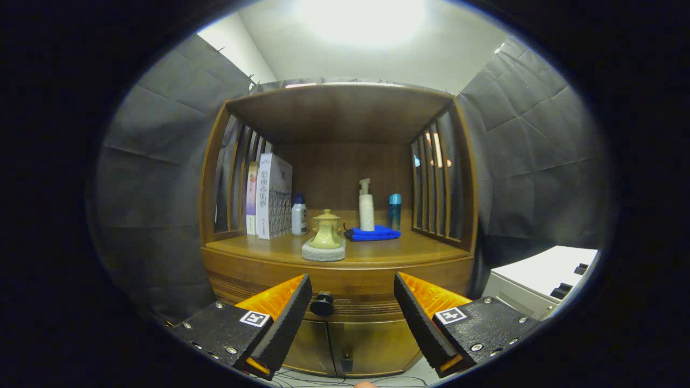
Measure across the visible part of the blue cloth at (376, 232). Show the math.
Real span ≈ 13.5 cm
Edge pixels: (348, 235), (398, 231)
Span in the image = √((398 - 348)² + (235 - 231)²) = 50 px
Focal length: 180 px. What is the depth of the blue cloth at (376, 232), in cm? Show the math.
Distance from the camera = focal length · real span / span in the image = 180 · 13.5 / 50 = 48.6 cm
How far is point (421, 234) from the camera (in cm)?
50.0
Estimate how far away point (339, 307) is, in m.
0.253
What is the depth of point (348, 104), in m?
0.369
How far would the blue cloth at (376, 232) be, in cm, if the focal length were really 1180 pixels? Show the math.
Distance from the camera = focal length · real span / span in the image = 1180 · 13.5 / 50 = 318.6 cm
